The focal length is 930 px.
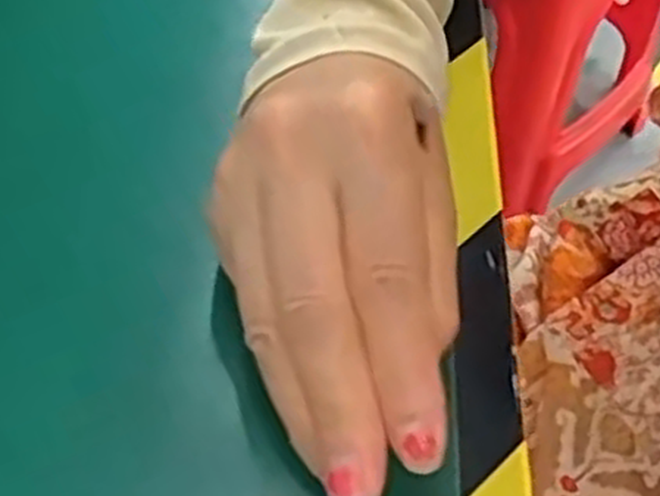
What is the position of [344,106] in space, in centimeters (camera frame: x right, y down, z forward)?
(0.3, -3.3, 21.4)

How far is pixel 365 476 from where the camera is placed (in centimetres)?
21.4

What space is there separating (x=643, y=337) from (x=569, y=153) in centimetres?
76.8

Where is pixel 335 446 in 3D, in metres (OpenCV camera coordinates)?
(0.001, 0.045, 0.215)

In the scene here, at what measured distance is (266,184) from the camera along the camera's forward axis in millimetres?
216

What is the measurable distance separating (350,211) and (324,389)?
4.1 centimetres

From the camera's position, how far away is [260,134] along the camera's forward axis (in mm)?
220

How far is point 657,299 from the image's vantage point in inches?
15.16

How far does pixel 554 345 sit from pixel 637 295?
0.041 metres

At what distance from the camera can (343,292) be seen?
20.9cm

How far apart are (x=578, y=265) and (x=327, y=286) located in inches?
10.89

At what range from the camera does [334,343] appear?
21.0 centimetres

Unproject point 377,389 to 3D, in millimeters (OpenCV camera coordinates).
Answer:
(10, 32, 211)

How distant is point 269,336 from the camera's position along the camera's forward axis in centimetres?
22.0

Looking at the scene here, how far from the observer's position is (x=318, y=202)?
210 millimetres

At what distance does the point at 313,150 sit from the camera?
21.1 centimetres

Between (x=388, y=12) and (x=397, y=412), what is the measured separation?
12.0 cm
